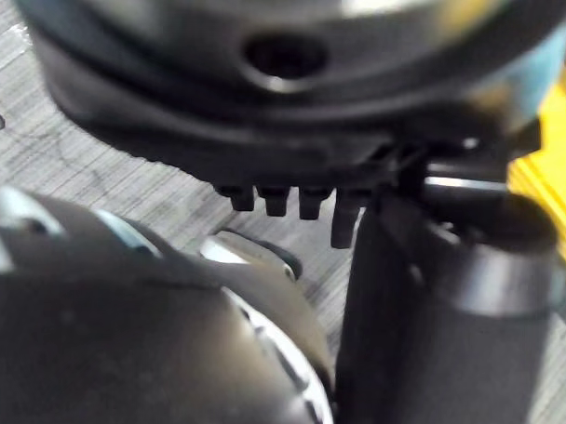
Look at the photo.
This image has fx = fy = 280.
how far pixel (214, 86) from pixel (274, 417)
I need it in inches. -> 3 inches
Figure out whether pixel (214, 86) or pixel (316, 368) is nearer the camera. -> pixel (214, 86)
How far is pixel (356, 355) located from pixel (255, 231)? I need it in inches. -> 20 inches
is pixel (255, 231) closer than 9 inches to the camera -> no
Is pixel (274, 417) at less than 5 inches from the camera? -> yes
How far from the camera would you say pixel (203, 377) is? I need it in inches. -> 2 inches
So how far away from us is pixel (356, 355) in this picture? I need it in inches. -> 2 inches
